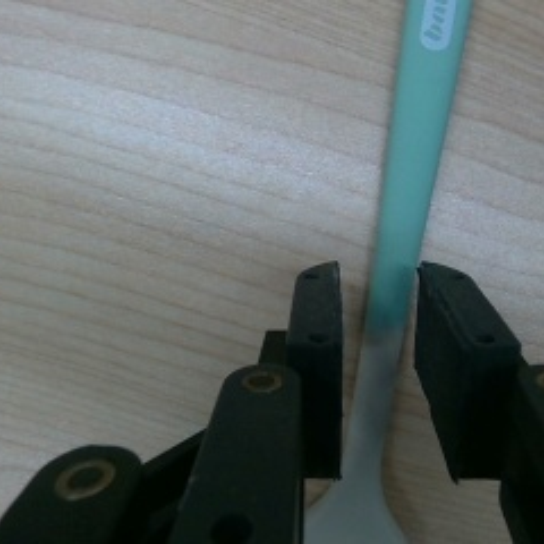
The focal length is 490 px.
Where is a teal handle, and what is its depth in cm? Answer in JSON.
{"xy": [406, 214], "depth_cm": 10.3}
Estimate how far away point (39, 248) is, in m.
0.116
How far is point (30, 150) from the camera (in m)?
0.116
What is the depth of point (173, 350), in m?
0.118
